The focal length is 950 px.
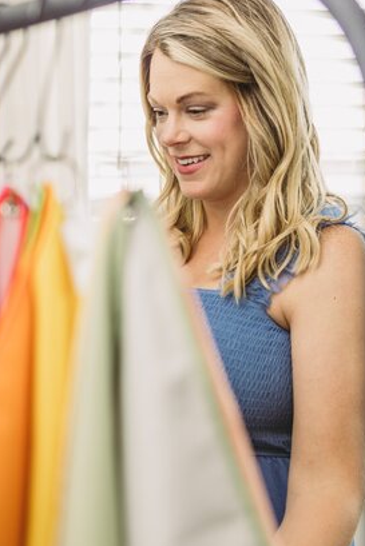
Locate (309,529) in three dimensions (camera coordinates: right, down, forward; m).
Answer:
(0.12, 0.25, 0.91)

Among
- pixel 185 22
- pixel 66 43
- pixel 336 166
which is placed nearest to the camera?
pixel 185 22

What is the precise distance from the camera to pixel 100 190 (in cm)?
225

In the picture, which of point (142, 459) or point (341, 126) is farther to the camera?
point (341, 126)

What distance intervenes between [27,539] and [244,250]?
649mm

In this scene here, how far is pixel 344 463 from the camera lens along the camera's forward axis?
949 mm

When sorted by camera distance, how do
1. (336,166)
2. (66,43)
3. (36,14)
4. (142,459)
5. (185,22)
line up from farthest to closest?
(336,166)
(66,43)
(185,22)
(36,14)
(142,459)

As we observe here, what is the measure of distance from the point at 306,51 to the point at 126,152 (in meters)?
0.54

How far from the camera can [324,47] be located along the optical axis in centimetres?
239

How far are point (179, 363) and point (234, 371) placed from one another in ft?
2.00

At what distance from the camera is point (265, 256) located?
1073 millimetres

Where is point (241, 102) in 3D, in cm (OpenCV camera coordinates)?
(7, -20, 110)

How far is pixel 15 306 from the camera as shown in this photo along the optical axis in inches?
19.8

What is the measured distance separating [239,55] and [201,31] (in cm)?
5

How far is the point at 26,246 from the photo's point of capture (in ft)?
1.82

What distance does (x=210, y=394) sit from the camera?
46 centimetres

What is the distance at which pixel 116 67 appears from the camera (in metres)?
2.22

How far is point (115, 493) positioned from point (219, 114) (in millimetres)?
704

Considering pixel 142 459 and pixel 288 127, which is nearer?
pixel 142 459

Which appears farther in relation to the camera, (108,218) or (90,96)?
(90,96)

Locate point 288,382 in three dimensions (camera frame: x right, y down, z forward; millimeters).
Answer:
(117, 121, 1046)

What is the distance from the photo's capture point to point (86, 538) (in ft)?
1.48

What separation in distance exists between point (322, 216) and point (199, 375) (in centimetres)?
63
